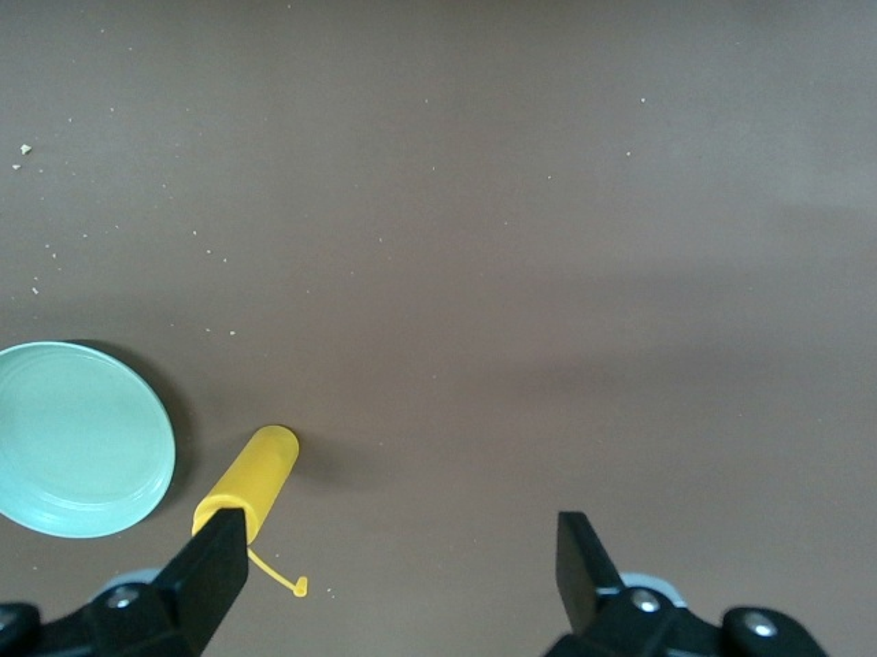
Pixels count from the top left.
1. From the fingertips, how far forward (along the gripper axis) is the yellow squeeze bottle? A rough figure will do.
24 centimetres
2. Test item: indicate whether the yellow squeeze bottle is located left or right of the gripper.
left
